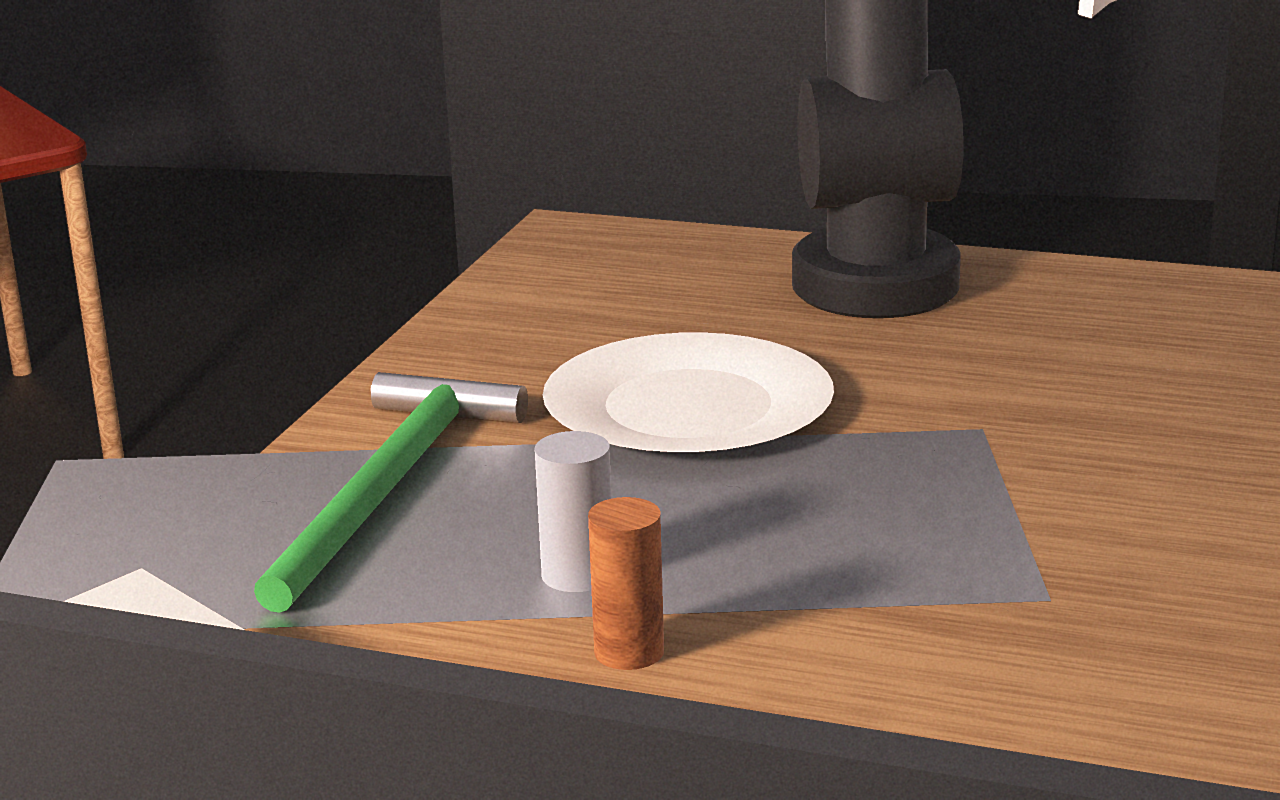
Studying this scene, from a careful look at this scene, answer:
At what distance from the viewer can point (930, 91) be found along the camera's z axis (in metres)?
1.583

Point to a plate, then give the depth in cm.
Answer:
(688, 392), 148.7 cm

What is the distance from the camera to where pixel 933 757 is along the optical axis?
2.339ft

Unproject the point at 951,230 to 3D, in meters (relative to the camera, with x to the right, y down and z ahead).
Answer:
(0.551, -0.300, 3.633)

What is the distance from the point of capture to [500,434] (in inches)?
56.77

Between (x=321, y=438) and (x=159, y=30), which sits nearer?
(x=321, y=438)

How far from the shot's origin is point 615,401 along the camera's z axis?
4.845 ft

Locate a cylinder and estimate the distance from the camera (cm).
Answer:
(626, 582), 113.2 cm

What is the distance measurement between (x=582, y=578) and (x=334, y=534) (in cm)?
16.1

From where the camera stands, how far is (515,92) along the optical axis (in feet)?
9.711

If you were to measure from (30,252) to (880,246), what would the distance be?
242.0 cm

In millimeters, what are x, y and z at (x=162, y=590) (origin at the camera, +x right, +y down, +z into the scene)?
(-262, 104, 1125)

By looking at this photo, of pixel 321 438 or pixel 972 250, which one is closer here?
pixel 321 438

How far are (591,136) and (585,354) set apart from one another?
4.797ft

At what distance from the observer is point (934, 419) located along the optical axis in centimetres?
144.4

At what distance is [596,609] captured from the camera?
3.775 ft

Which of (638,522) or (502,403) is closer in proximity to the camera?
(638,522)

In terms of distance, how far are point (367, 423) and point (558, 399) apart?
138 mm

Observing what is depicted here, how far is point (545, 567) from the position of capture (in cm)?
124.1
